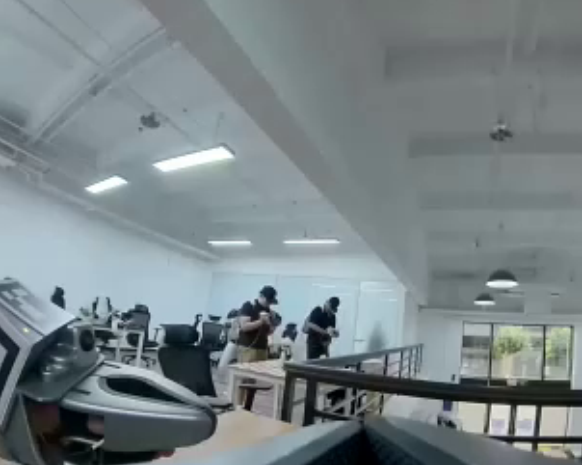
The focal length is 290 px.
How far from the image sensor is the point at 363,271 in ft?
21.727

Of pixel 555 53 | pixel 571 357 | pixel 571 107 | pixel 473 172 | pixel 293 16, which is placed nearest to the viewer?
pixel 293 16

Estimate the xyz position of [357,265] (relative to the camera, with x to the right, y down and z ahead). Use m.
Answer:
(1.551, 0.769, 6.728)

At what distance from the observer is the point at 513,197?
4.309 m

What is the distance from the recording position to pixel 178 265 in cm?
795.0

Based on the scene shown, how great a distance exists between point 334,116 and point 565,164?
12.963 ft

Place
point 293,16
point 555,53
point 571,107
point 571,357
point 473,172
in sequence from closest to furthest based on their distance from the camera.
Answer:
point 293,16 < point 555,53 < point 571,107 < point 473,172 < point 571,357

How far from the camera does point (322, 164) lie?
6.279 ft

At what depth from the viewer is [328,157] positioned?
6.256 ft

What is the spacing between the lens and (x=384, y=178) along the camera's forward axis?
121.86 inches

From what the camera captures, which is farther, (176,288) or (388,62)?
(176,288)

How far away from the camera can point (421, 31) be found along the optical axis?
228.7 centimetres

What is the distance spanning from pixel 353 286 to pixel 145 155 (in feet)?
16.797

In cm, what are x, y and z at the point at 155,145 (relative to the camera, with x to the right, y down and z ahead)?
(-242.7, -153.4, 514.1)

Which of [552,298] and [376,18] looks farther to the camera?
[552,298]

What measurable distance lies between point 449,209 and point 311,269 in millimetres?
3576

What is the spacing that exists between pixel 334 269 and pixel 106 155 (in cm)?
545.5

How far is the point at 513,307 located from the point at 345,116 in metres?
7.234

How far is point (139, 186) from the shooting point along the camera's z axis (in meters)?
6.911

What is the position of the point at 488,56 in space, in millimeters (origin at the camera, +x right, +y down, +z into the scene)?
(1811, -1801, 2234)

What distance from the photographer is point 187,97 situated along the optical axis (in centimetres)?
382.0

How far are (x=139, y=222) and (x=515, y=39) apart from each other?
766.7 centimetres
